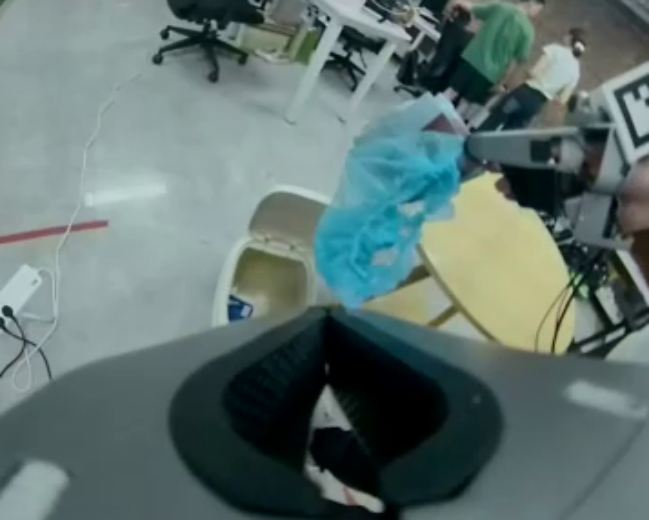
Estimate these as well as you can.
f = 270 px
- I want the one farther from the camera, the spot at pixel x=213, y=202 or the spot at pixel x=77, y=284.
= spot at pixel x=213, y=202
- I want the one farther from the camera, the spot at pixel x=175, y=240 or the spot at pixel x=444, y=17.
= spot at pixel x=444, y=17
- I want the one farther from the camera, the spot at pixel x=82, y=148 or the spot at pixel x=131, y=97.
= spot at pixel x=131, y=97
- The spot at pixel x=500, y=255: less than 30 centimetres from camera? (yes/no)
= no
